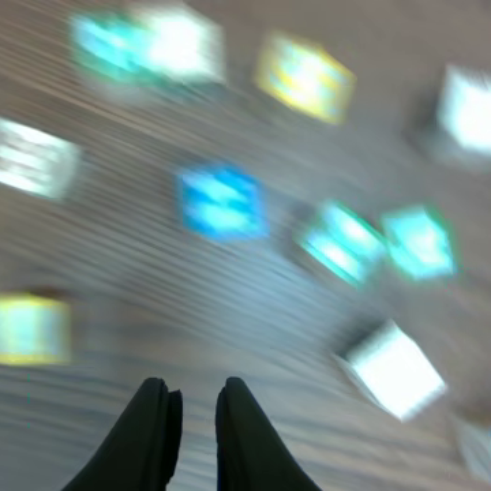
### If the camera photo were rotated 360 degrees, which side of the blue-faced cube at pixel 217,191 would the yellow cube at pixel 21,321 appear on: left or right?
left

### In standard pixel coordinates, does the blue-faced cube at pixel 217,191 have a smaller x-coordinate than the yellow cube at pixel 21,321?
no

